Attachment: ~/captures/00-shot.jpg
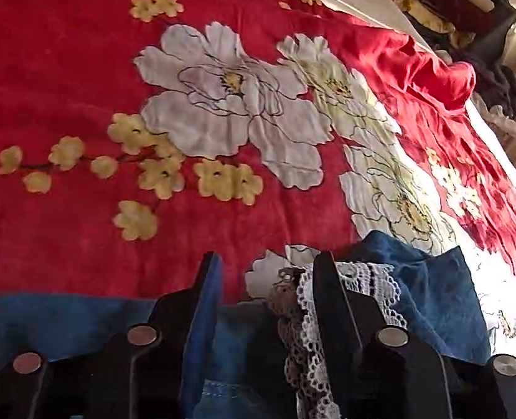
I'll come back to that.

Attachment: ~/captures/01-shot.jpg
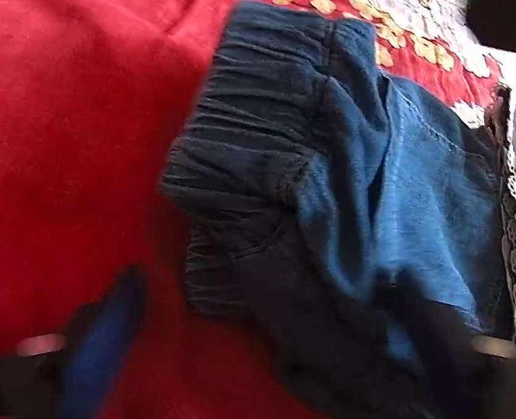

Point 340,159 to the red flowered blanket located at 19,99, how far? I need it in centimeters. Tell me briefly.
About 12.2 centimeters, straight-line.
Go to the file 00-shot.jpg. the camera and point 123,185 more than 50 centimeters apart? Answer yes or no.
no
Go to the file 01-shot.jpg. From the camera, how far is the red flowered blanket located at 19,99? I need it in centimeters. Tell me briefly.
Roughly 12.5 centimeters.
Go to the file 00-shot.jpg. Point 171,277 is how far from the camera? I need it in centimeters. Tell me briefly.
18.3 centimeters, roughly.
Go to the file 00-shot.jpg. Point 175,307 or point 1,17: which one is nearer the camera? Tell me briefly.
Point 175,307 sits closer.
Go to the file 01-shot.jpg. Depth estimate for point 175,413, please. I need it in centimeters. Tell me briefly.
Maybe 10.6 centimeters.
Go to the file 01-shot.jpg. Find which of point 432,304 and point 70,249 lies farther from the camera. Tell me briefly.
Point 70,249.
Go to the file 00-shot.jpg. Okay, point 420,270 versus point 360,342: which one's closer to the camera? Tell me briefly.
Going with point 360,342.
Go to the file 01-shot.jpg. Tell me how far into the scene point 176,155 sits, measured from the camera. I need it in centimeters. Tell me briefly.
Roughly 10.1 centimeters from the viewpoint.
